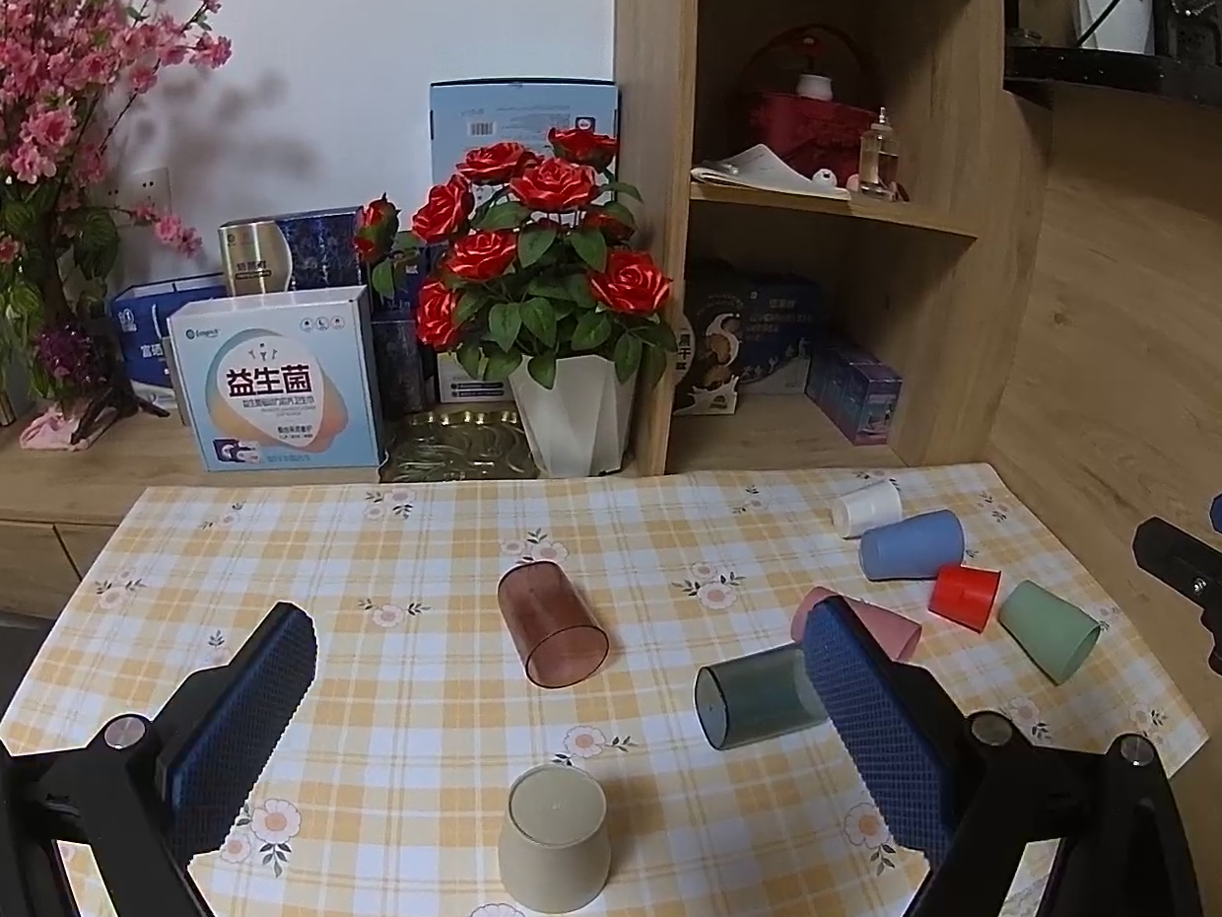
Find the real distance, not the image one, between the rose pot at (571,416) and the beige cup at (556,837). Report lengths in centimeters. Around 50.3 cm.
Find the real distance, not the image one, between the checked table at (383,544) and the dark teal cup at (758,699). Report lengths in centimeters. Around 40.7 cm.
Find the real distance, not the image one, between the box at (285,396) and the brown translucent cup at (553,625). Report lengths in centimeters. Around 50.2 cm.
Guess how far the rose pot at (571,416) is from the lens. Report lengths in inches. 27.9 in or so.
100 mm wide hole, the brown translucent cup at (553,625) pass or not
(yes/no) Yes
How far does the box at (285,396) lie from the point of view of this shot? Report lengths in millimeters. Depth: 741 mm.
